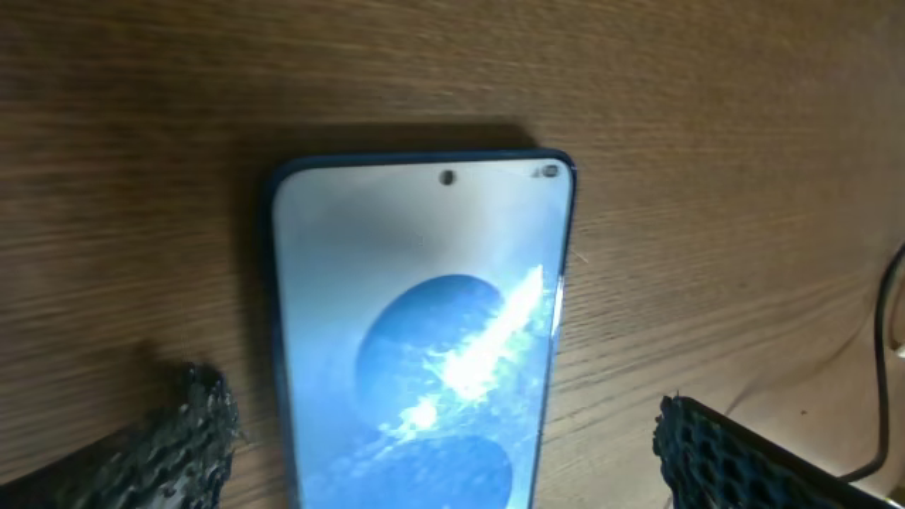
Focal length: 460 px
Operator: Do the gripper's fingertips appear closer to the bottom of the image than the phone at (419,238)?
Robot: Yes.
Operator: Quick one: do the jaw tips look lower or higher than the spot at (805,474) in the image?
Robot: In the image, the jaw tips appear higher than the spot at (805,474).
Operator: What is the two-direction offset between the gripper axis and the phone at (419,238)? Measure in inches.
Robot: Shift 0.3in to the left and 1.3in up.
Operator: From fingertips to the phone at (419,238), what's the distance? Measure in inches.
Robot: Distance is 1.5in.
